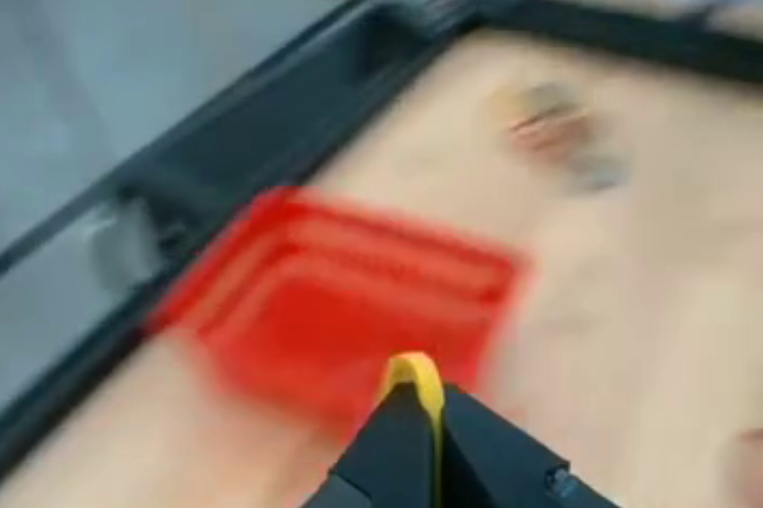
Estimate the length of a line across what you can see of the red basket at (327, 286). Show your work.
Real span ≈ 15.1 cm
Opposite edges: (206, 253), (481, 363)
Span in pixels = √((481 - 206)² + (363 - 253)²) = 296 px
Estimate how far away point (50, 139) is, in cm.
207.7
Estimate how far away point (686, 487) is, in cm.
32.4
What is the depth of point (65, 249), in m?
1.708
